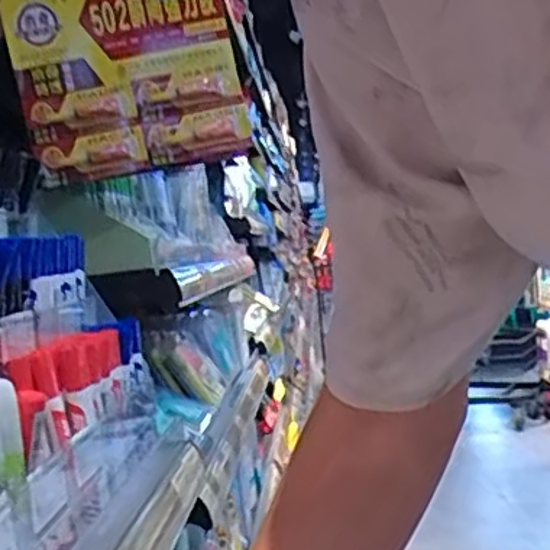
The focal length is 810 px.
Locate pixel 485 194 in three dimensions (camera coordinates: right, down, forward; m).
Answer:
(0.081, -0.031, 0.314)

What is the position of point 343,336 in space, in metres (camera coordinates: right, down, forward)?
(0.032, 0.029, 0.374)

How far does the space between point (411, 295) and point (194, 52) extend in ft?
1.960

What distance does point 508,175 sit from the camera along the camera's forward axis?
0.298 m

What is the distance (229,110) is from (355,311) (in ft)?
1.852

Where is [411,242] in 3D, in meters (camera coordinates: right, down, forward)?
(0.058, -0.014, 0.342)

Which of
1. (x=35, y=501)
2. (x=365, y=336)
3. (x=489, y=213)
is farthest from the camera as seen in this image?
(x=35, y=501)

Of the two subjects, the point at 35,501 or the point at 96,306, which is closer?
the point at 35,501

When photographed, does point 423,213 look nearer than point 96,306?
Yes

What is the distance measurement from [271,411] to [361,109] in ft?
6.953

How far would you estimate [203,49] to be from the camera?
0.884 m

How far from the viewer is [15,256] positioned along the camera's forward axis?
604 millimetres

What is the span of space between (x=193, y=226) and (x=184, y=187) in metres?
0.061

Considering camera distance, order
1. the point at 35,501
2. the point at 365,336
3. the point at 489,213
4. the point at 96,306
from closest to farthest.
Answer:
the point at 489,213 < the point at 365,336 < the point at 35,501 < the point at 96,306

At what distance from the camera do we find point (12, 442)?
1.514ft

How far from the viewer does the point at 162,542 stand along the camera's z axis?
0.705 m

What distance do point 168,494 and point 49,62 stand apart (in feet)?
1.527

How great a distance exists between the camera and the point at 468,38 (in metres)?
0.268

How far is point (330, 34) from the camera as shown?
30.2 centimetres

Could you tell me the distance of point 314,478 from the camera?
0.399 m

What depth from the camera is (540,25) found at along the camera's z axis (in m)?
0.256

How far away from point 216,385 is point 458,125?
113.3 cm

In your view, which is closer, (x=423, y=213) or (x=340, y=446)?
(x=423, y=213)
